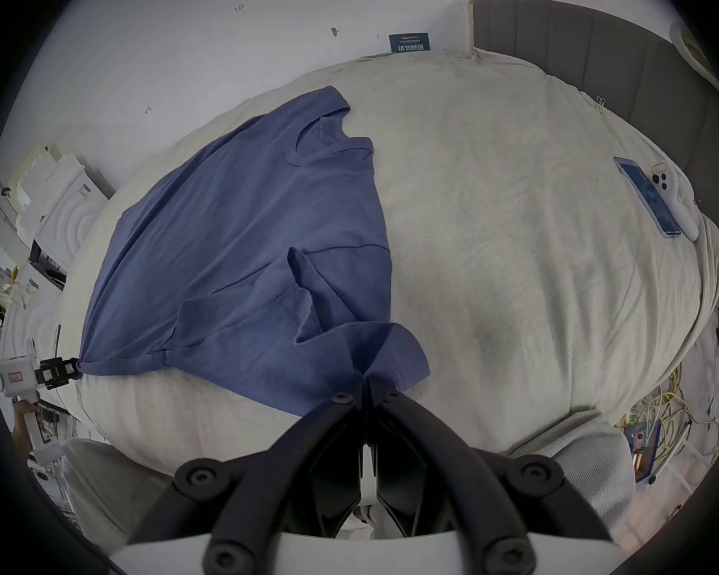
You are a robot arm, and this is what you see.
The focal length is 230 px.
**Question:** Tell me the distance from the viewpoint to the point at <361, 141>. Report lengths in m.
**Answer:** 0.254 m.

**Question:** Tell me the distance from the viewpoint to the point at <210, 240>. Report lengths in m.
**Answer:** 0.239 m.

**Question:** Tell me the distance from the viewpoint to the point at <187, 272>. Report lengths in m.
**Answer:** 0.222 m.

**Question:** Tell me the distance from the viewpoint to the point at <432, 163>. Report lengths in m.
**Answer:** 0.217 m.

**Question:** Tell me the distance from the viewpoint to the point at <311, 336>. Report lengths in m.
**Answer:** 0.153 m.

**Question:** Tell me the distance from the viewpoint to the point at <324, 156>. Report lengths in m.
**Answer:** 0.244 m.

